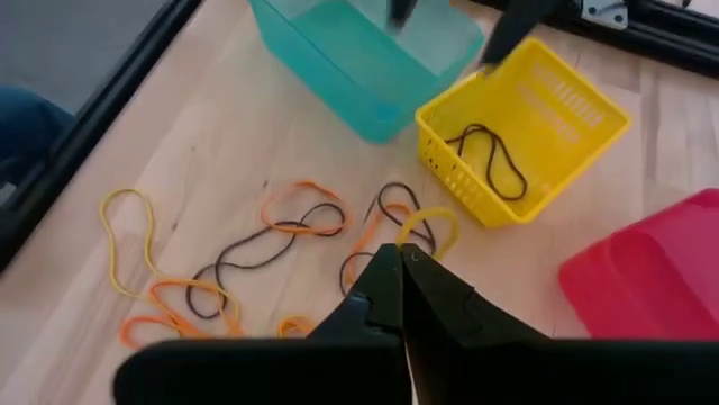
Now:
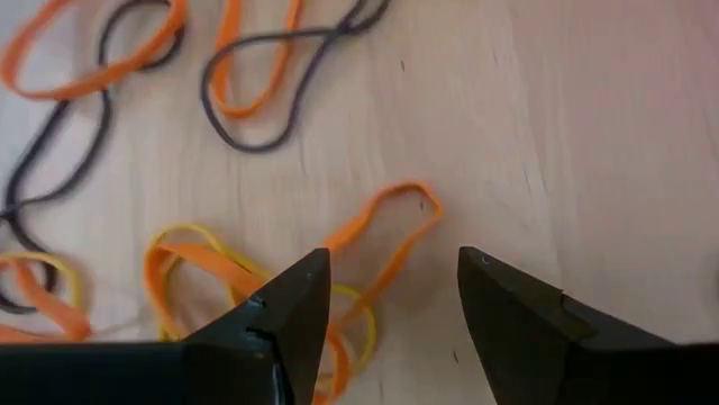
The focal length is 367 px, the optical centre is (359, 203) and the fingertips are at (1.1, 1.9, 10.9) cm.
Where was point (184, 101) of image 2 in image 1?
[328, 259]
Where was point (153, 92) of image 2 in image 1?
[315, 247]
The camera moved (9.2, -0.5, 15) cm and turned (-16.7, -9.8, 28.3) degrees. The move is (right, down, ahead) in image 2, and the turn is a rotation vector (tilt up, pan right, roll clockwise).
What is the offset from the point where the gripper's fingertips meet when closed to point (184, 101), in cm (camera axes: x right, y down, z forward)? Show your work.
Match in image 1: (328, 259)
Lens distortion: small
Corrected for the turn = (328, 259) rotated by (16.7, 9.8, -28.3) degrees = (393, 148)
Disparity in x = 393 − 184 = 209 px
Pixels from centre = 393 − 359 = 34 px
Depth = (focal length × move right − pixels from centre × move ahead) ÷ disparity = (367 × 9.2 − 34 × 15) ÷ 209 = (3376.4 − 510) ÷ 209 = 2866.4 ÷ 209 = 13.7 cm
Right of the camera = (x − centre x) × depth ÷ focal length = (184 − 359) × 13.7 ÷ 367 = -6.5 cm
Down from the camera = (y − centre y) × depth ÷ focal length = (101 − 203) × 13.7 ÷ 367 = -3.8 cm
Offset = (right, down, depth) − fingertips = (-6.5, -3.8, 13.7) − (1.1, 1.9, 10.9) = (-7.6, -5.7, 2.8) cm
If I closed now, would that point be between the fingertips? no
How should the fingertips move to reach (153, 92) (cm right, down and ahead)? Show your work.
Match in image 1: (315, 247)
Lens distortion: small
Corrected for the turn = (315, 247) rotated by (16.7, 9.8, -28.3) degrees = (376, 144)
Disparity in x = 376 − 153 = 223 px
Pixels from centre = 376 − 359 = 17 px
Depth = (focal length × move right − pixels from centre × move ahead) ÷ disparity = (367 × 9.2 − 17 × 15) ÷ 223 = (3376.4 − 255) ÷ 223 = 3121.4 ÷ 223 = 14.0 cm
Right of the camera = (x − centre x) × depth ÷ focal length = (153 − 359) × 14.0 ÷ 367 = -7.9 cm
Down from the camera = (y − centre y) × depth ÷ focal length = (92 − 203) × 14.0 ÷ 367 = -4.2 cm
Offset = (right, down, depth) − fingertips = (-7.9, -4.2, 14.0) − (1.1, 1.9, 10.9) = (-9.0, -6.1, 3.1) cm
If I closed now, would that point be between the fingertips? no
